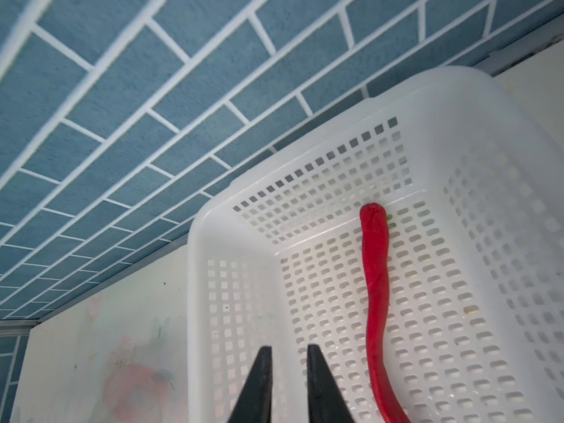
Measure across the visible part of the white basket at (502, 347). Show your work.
True size ≈ 24.4 cm
Opposite edges: (402, 83), (402, 405)
Apparent size = 405 - 83 = 322 px
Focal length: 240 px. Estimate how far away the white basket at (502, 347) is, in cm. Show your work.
Distance from the camera = focal length * true size / apparent size = 240 * 24.4 / 322 = 18.2 cm
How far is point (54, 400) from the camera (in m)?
0.477
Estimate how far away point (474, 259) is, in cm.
20.2
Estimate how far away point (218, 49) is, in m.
0.202
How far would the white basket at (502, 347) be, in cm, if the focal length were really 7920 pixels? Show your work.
Distance from the camera = focal length * true size / apparent size = 7920 * 24.4 / 322 = 600.1 cm
